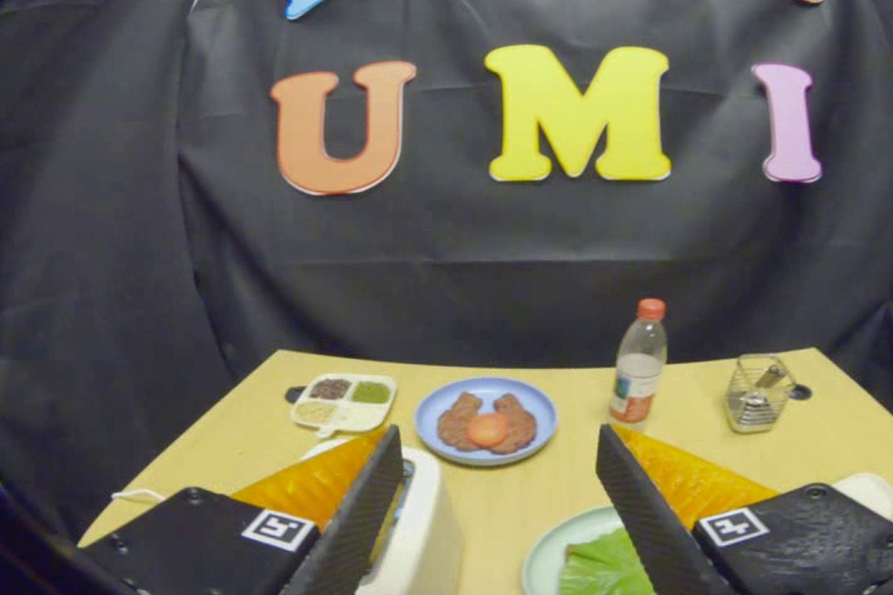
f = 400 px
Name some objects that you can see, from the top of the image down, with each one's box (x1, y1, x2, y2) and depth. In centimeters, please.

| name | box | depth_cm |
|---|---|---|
| yellow letter | [484, 45, 671, 181] | 73.1 |
| orange letter | [270, 61, 416, 195] | 75.6 |
| pink letter | [753, 63, 822, 183] | 69.3 |
| plastic bottle | [610, 298, 667, 427] | 47.4 |
| white divided tray | [291, 374, 396, 438] | 53.4 |
| blue plate | [415, 376, 556, 467] | 58.9 |
| brown fried meat | [437, 393, 482, 452] | 51.8 |
| brown fried meat | [491, 394, 537, 455] | 53.1 |

